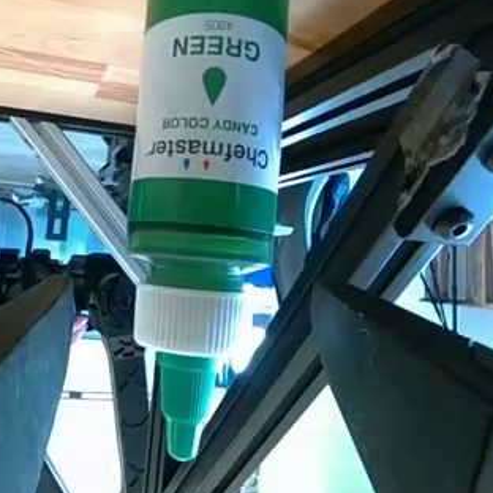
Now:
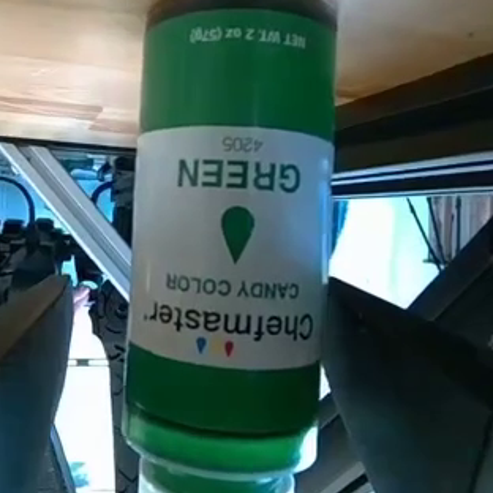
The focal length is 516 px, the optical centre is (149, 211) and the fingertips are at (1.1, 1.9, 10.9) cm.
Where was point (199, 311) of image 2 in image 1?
[186, 140]
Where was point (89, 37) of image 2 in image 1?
out of view
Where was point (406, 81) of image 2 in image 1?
[344, 29]
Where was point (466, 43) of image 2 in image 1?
out of view
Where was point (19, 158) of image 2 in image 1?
[32, 134]
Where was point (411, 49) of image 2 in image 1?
out of view
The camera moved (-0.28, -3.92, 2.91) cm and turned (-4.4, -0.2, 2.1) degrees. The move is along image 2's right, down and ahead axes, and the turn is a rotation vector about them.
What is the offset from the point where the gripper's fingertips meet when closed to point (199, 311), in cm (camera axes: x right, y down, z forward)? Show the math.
Same point in image 1: (186, 140)
Lens distortion: small
Without the rotation = (186, 140) rotated by (4.4, 0.2, -2.1) degrees = (185, 98)
Shift in y = 98 - 311 = -213 px
Pixels from centre = 98 - 211 = -113 px
Depth = (focal length * move down - pixels from centre * move ahead) / shift = (516 * (-3.92) - (-113) * 2.91) / (-213) = (-2022.72 - (-328.83)) / (-213) = -1693.89 / (-213) = 8.0 cm
Right of the camera = (x - centre x) * depth / focal length = (199 - 149) * 8.0 / 516 = 0.8 cm
Down from the camera = (y - centre y) * depth / focal length = (311 - 211) * 8.0 / 516 = 1.6 cm
From the fingertips = (right, down, depth) - fingertips = (0.8, 1.6, 8.0) - (1.1, 1.9, 10.9) = (-0.3, -0.3, -2.9) cm
Between the fingers? maybe
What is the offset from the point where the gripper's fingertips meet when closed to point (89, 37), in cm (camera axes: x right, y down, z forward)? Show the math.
Same point in image 1: out of view, so can't triangulate
Estimated depth: about 10.8 cm
Right of the camera = (x - centre x) * depth / focal length = (89 - 149) * 10.8 / 516 = -1.3 cm
Down from the camera = (y - centre y) * depth / focal length = (37 - 211) * 10.8 / 516 = -3.6 cm
From the fingertips = (right, down, depth) - fingertips = (-1.3, -3.6, 10.8) - (1.1, 1.9, 10.9) = (-2.4, -5.5, -0.1) cm
Between the fingers? no
